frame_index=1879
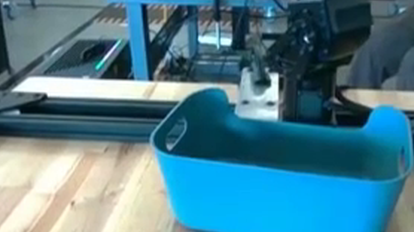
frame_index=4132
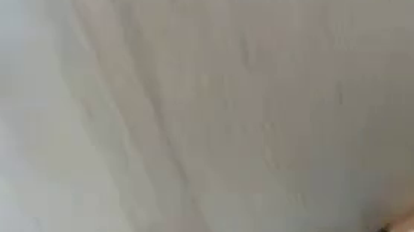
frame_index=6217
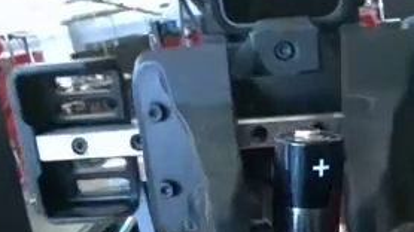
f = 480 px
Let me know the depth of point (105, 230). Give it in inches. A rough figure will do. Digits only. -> 76
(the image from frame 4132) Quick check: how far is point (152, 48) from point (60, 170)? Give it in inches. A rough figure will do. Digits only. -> 2
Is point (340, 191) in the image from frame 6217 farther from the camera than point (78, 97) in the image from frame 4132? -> No.
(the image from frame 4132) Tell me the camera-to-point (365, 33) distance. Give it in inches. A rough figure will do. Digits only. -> 4
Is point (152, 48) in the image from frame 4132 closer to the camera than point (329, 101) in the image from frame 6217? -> Yes.
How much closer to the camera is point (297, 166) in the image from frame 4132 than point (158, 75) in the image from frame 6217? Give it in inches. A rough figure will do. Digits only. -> 1
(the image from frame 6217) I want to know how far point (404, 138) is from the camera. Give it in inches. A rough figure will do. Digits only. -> 5
